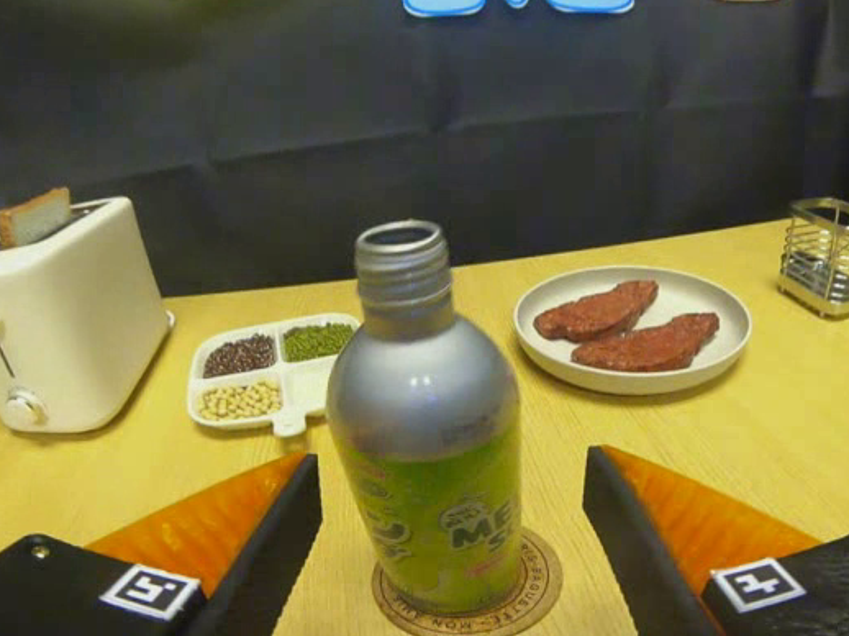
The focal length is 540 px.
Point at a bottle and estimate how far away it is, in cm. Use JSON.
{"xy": [418, 382], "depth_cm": 12.7}
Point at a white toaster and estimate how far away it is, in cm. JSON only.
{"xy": [54, 308], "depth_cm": 27.4}
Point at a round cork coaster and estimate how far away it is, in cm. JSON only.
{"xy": [492, 625], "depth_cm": 17.4}
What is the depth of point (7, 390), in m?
0.266
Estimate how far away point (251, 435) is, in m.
0.320
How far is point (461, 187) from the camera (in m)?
0.677
